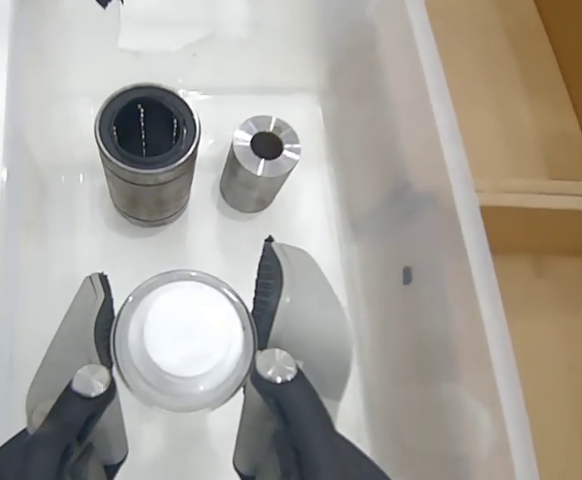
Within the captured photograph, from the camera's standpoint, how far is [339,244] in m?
0.28

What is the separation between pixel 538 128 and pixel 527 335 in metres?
0.16

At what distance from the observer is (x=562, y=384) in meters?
0.29

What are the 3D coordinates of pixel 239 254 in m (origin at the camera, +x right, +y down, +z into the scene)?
(-0.034, 0.009, 0.259)

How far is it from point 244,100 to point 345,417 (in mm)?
221

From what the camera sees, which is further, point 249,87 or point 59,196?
point 249,87

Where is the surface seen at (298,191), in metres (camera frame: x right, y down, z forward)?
(0.003, -0.031, 0.285)

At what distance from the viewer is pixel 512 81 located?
365 millimetres

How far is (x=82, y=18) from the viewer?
21.3 centimetres

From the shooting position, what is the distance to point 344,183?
288 mm

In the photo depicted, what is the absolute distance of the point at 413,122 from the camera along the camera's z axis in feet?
0.71

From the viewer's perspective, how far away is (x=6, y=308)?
0.443ft

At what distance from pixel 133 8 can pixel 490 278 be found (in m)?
0.22

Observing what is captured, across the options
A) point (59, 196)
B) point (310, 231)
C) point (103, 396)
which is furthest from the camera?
point (310, 231)

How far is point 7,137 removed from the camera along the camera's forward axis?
0.15 m

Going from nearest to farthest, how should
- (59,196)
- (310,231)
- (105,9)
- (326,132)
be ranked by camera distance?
(105,9)
(59,196)
(310,231)
(326,132)

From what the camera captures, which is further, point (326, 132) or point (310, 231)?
point (326, 132)

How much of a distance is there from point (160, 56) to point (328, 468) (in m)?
0.26

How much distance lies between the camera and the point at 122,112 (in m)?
0.20

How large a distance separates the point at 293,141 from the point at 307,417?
0.18m

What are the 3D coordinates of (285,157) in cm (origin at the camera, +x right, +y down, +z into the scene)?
(-0.5, -4.4, 23.0)

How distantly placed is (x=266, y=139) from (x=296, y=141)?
0.054ft

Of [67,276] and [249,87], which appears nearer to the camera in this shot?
[67,276]
